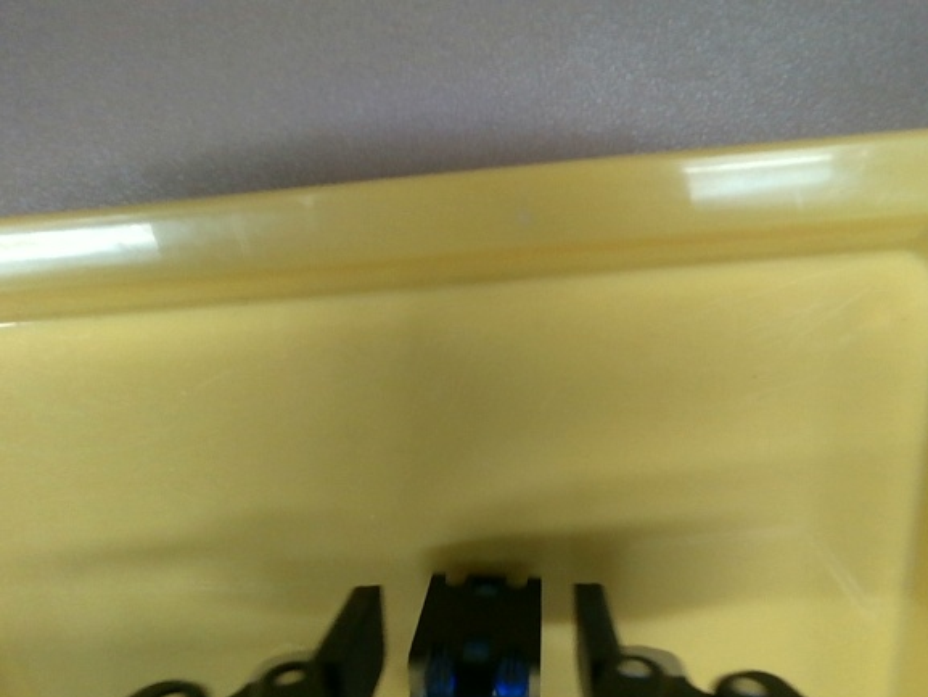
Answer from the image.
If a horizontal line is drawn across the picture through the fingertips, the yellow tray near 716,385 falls above it.
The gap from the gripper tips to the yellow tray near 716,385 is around 9 cm.
